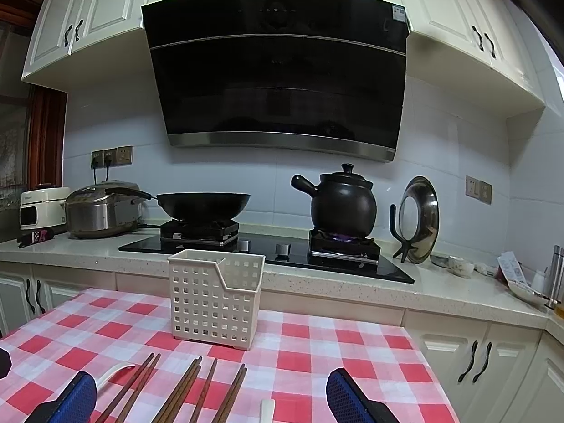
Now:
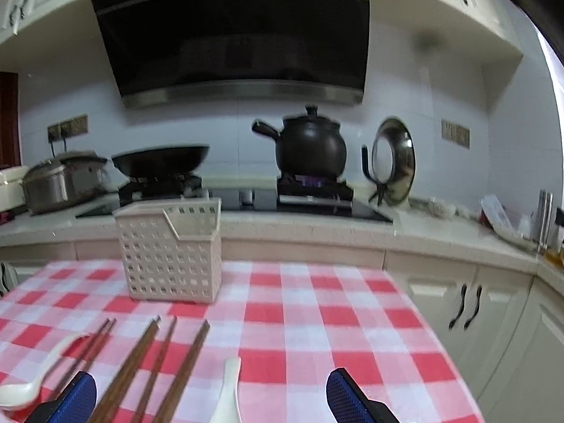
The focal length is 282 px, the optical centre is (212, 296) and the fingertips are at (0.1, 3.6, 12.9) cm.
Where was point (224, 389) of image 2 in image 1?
out of view
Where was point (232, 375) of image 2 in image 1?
[268, 414]
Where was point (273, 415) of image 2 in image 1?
out of view
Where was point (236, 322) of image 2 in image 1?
[270, 369]
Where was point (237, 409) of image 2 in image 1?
out of view
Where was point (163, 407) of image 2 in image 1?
out of view
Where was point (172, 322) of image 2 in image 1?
[213, 363]
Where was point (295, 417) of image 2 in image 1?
out of view
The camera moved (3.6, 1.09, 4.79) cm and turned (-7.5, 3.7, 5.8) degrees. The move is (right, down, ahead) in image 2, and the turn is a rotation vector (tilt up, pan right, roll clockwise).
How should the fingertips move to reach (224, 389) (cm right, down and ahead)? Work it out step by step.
Same point in image 1: out of view, so can't triangulate
Depth by eye ≈ 26.3 cm
Right of the camera ≈ 1.2 cm
Down from the camera ≈ 8.9 cm
Offset = (right, down, depth) - fingertips = (1.2, 8.9, 26.3) - (0.1, 3.6, 12.9) = (1.1, 5.3, 13.4) cm
Between the fingers? no
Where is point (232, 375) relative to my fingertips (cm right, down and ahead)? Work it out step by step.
Same point in image 1: (268, 414)
Lens distortion: too large to triangulate
Depth by eye ≈ 27.7 cm
Right of the camera = (x - centre x) * depth / focal length = (232 - 212) * 27.7 / 282 = 2.0 cm
Down from the camera = (y - centre y) * depth / focal length = (375 - 296) * 27.7 / 282 = 7.8 cm
Offset = (right, down, depth) - fingertips = (2.0, 7.8, 27.7) - (0.1, 3.6, 12.9) = (1.9, 4.2, 14.8) cm
Between the fingers? no
